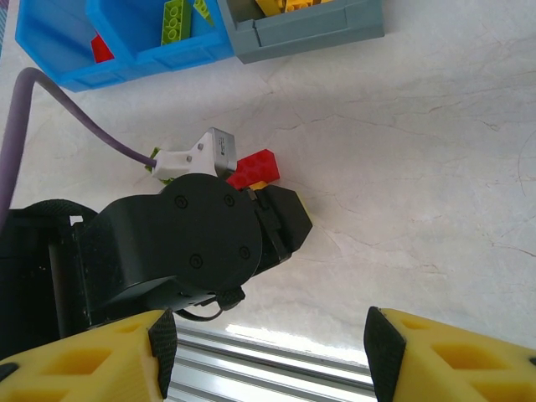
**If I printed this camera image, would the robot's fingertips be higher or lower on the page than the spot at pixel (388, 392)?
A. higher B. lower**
A. higher

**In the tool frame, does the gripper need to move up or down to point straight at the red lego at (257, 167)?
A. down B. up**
A. down

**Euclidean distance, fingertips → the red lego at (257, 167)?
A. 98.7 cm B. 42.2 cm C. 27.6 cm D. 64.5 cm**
C. 27.6 cm

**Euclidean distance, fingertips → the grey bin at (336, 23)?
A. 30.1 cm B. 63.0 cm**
A. 30.1 cm

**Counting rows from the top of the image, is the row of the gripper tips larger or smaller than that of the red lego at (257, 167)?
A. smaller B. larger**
B. larger

